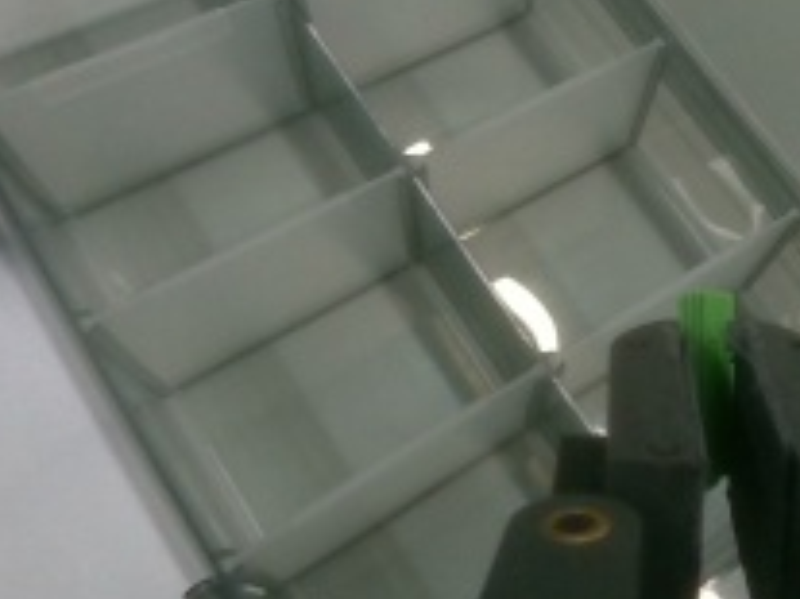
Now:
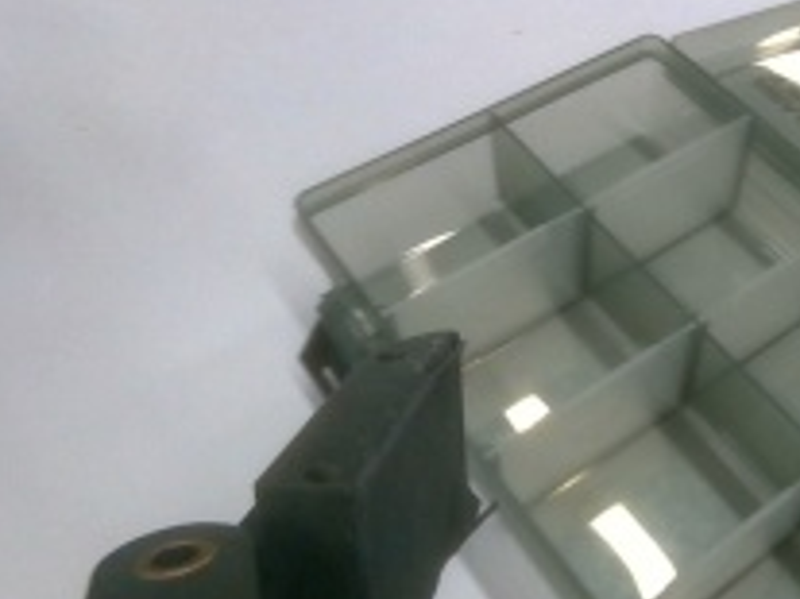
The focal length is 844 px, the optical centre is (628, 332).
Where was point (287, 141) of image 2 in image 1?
out of view
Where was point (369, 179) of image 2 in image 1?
out of view
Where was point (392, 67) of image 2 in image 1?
out of view
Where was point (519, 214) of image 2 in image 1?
out of view
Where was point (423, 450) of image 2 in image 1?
on the gripper
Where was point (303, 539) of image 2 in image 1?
on the gripper
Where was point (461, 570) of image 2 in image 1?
[100, 447]
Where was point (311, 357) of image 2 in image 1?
out of view
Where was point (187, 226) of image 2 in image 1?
out of view
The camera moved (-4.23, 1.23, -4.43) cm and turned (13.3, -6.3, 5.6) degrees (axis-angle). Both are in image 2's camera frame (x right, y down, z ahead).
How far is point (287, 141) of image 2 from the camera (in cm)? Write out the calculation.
In image 1: out of view, so can't triangulate
Estimated depth ≈ 30.1 cm
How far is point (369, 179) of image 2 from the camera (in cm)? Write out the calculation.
In image 1: out of view, so can't triangulate
Estimated depth ≈ 23.9 cm
